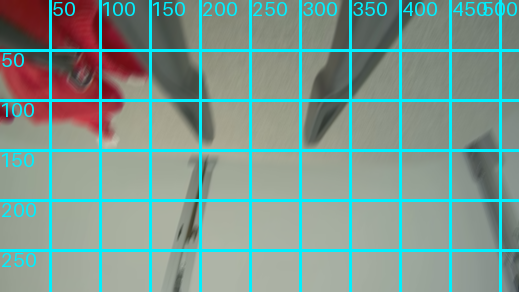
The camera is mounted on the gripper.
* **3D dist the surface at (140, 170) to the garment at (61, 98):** 78.2cm
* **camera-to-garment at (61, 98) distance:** 18.4cm
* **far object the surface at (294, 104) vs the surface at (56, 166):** The surface at (56, 166)
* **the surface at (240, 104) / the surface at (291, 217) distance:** 56.4cm
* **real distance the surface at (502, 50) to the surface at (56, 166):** 130.5cm
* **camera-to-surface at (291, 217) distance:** 77.0cm
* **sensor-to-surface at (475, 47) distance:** 21.2cm
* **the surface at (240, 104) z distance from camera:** 31.4cm
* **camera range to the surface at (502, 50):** 21.2cm
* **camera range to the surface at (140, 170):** 89.2cm
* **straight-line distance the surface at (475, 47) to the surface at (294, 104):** 19.8cm
